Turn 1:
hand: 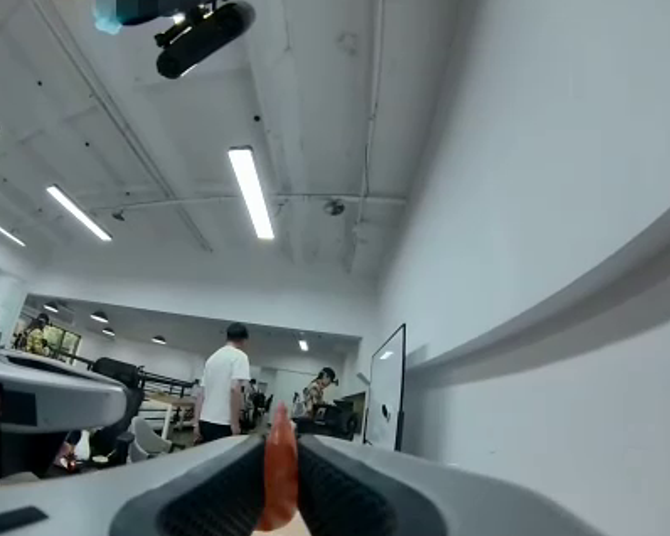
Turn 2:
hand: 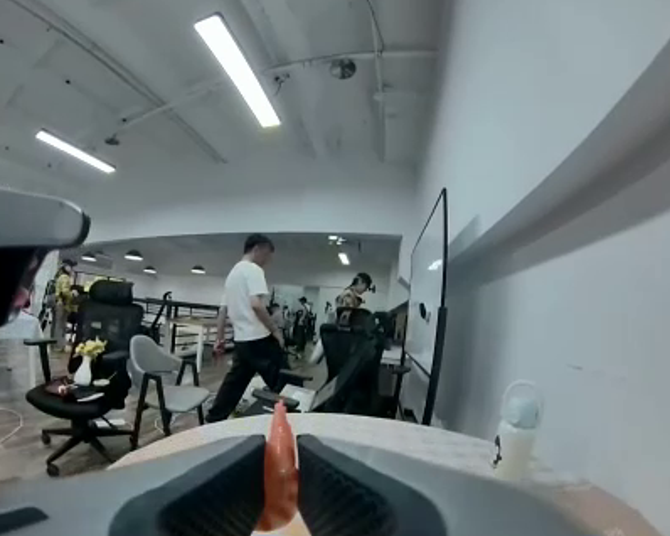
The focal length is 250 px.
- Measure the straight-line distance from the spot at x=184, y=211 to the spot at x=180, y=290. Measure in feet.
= 7.8
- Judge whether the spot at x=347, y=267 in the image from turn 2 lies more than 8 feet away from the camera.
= Yes.
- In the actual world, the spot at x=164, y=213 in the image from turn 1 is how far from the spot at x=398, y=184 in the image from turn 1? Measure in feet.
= 11.8
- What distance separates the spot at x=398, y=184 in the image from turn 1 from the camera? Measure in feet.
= 8.2
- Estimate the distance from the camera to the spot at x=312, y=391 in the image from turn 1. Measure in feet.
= 10.1
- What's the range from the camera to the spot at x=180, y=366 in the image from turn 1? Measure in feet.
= 16.2
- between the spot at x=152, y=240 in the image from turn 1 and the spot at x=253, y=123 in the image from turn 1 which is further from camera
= spot at x=152, y=240 in the image from turn 1
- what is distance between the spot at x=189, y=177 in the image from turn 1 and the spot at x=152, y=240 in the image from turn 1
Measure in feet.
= 8.1
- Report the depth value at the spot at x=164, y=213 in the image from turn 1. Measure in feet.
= 11.9
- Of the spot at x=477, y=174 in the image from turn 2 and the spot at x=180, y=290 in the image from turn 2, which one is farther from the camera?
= spot at x=180, y=290 in the image from turn 2
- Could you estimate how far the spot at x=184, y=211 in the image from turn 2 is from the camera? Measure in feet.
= 13.2
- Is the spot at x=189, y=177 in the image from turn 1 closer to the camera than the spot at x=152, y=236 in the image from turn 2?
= Yes.
